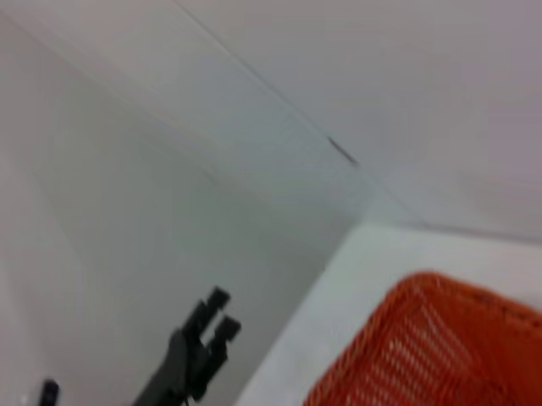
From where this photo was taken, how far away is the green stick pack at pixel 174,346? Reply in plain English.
I don't see a green stick pack.

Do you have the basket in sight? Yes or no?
Yes.

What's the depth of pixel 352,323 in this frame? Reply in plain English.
Roughly 62.8 centimetres from the viewpoint.

